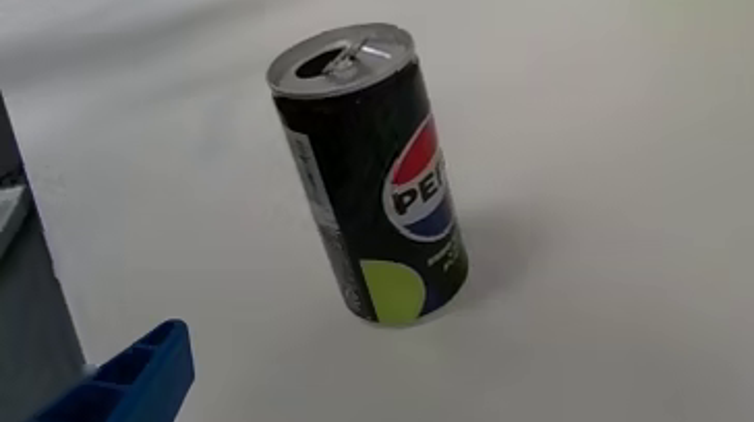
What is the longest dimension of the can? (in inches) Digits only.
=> 4.5
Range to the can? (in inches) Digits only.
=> 10.8
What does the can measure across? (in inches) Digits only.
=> 1.9
